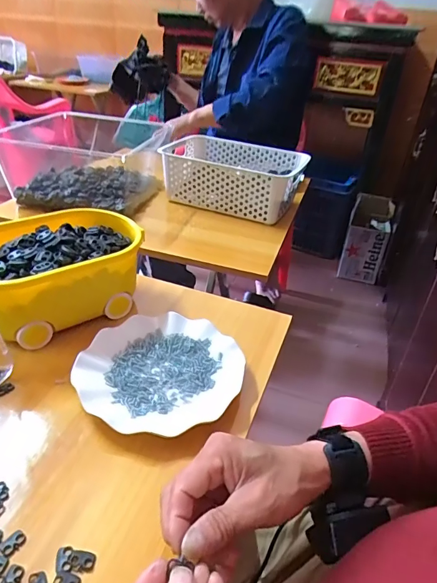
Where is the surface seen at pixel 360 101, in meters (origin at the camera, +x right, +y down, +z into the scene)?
(0.575, -0.770, 1.630)

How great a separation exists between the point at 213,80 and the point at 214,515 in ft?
4.609

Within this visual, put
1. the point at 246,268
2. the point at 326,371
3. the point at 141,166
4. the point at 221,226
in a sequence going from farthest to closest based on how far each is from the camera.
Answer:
the point at 326,371
the point at 141,166
the point at 221,226
the point at 246,268

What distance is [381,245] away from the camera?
1569mm

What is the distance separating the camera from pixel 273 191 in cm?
82.6

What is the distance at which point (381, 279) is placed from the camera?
1.648 meters

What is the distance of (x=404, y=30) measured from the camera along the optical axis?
5.305ft

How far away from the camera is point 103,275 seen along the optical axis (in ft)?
1.657

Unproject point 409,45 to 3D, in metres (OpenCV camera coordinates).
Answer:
(0.801, -1.032, 1.691)

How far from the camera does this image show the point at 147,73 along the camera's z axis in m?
1.430

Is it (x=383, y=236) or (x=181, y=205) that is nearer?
(x=181, y=205)

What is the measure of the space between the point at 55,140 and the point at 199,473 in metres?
2.261

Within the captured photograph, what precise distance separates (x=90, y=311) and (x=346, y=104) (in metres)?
1.498

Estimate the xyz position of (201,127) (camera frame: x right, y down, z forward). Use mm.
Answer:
(-48, -480, 1174)

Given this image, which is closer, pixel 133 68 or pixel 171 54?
pixel 133 68

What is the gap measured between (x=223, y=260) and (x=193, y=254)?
5.7cm

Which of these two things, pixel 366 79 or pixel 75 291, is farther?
pixel 366 79

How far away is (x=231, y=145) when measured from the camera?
0.995 meters

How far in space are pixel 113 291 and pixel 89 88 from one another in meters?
2.171

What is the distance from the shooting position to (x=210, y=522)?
282 mm

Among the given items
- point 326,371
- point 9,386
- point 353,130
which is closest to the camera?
point 9,386

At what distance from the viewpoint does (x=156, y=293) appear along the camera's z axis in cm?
63.0

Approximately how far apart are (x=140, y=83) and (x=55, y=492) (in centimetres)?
148.6
